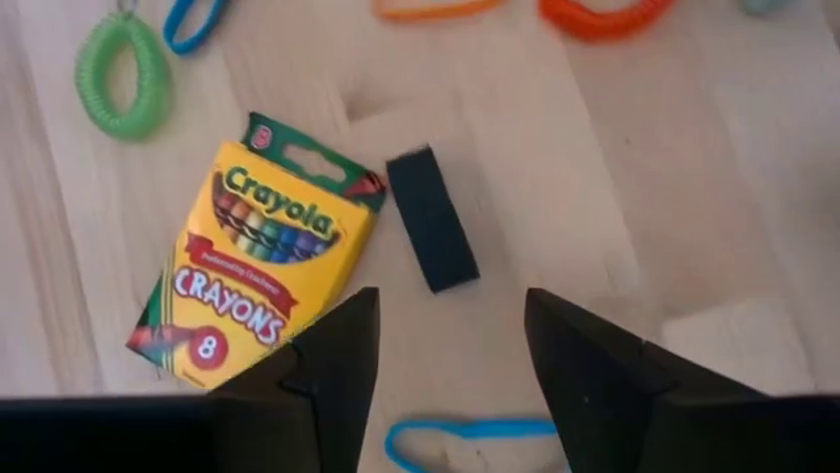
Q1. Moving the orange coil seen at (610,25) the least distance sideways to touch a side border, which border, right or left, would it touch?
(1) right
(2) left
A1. 1

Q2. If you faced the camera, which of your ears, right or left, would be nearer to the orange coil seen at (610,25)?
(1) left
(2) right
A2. 1

